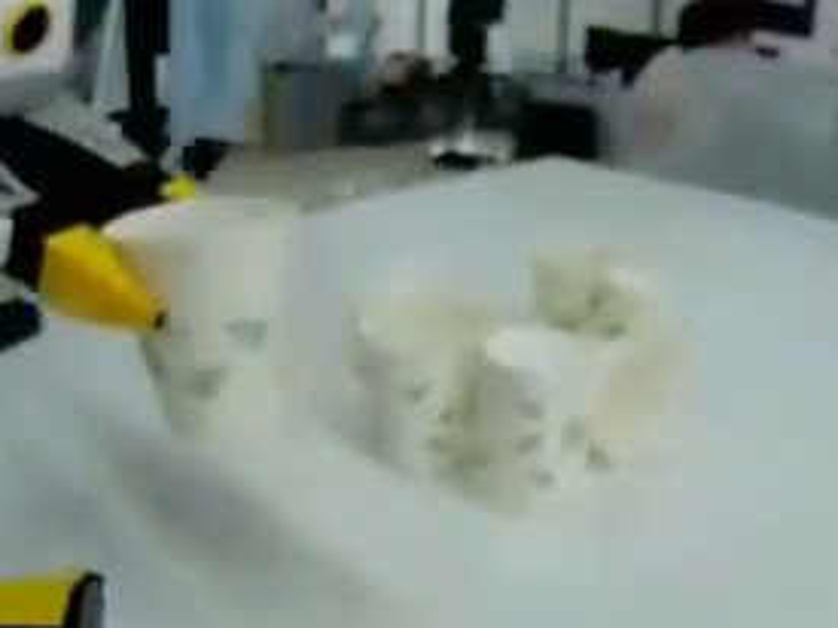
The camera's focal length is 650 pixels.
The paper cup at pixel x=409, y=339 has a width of 6 cm.
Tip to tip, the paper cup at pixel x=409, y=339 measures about 10 cm.
